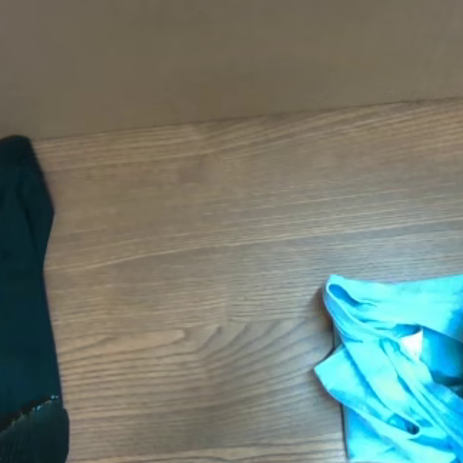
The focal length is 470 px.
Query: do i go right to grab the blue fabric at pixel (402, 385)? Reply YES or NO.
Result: YES
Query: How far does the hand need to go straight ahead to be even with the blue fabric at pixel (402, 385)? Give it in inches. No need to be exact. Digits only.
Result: 10
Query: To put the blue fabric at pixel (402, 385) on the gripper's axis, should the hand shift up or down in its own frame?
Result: down
